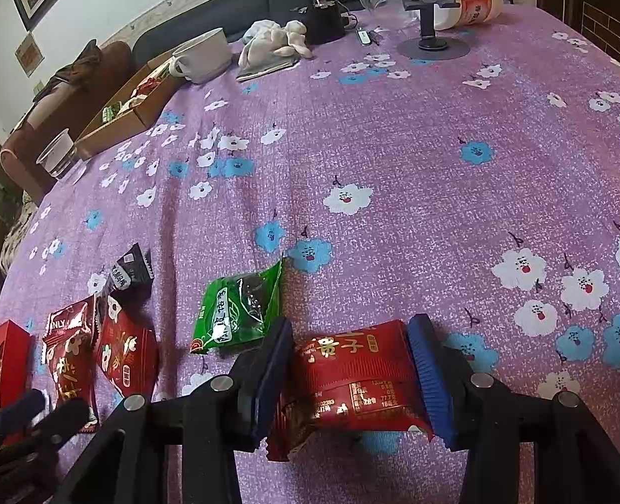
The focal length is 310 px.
Question: nearer the camera? the spot at pixel [438, 263] or the spot at pixel [468, 179]
Answer: The spot at pixel [438, 263].

Question: I'm trying to tell which is farther from the camera, the spot at pixel [87, 310] or the spot at pixel [527, 10].
Answer: The spot at pixel [527, 10].

Question: I want to know how far the spot at pixel [376, 245] is from the camera.
Answer: 15.1 cm.

Question: How far is the spot at pixel [159, 118] away from the spot at pixel [243, 19]?
Answer: 109.2 cm.

Question: What's the as-the-crow-flies distance from the spot at pixel [468, 179] to the spot at pixel [87, 310]?
Answer: 28.1 cm.

Question: What's nearer the camera in this picture, the spot at pixel [243, 19] or the spot at pixel [159, 118]?
Answer: The spot at pixel [159, 118].

Question: In the actual world, the spot at pixel [438, 263] is how far from the spot at pixel [376, 245]?
Answer: 3.2 cm.

